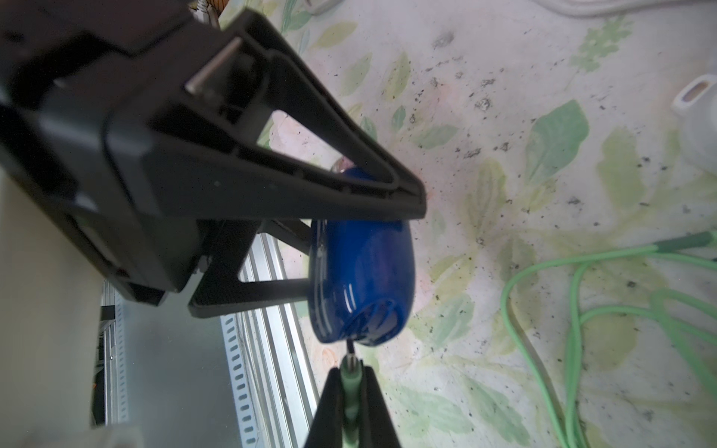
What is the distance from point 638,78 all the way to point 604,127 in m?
0.030

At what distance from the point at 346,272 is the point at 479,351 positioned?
0.148m

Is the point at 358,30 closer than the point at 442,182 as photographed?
No

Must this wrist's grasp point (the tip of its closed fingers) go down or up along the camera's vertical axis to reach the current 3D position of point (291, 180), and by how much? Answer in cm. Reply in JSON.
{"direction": "up", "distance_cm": 6.3}

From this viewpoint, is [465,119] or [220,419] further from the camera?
[220,419]

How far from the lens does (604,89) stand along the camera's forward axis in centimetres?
15.7

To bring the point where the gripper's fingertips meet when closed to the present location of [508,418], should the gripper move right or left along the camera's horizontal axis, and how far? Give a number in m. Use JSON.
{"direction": "right", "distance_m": 0.101}

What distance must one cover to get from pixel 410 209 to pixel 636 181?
0.159 meters

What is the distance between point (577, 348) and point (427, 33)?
0.254 meters

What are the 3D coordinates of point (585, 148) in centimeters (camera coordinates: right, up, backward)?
(14.8, 5.1, -15.9)

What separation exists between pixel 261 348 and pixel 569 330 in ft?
0.939

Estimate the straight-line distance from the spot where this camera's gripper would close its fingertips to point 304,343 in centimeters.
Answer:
18.1

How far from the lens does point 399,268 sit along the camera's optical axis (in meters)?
0.082

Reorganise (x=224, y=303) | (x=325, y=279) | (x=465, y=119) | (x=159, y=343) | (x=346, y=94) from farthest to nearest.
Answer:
(x=159, y=343), (x=346, y=94), (x=465, y=119), (x=224, y=303), (x=325, y=279)

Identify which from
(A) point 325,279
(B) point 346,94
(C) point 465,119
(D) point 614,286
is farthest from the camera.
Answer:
(B) point 346,94

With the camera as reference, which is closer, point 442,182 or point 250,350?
point 442,182

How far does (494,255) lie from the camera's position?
0.582 ft

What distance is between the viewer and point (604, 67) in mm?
159

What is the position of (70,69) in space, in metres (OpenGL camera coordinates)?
(-0.058, 0.032, -0.052)

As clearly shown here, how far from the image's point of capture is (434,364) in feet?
0.625

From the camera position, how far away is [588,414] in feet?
0.472

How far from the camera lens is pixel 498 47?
0.193 metres

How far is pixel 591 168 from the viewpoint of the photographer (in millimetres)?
156

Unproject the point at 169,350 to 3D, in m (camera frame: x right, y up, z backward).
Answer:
(-0.293, -0.174, -0.403)

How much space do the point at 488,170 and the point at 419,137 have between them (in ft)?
0.208

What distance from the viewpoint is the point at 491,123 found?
18.9 centimetres

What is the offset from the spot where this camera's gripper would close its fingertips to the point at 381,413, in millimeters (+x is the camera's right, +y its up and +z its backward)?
(8, 5, 26)
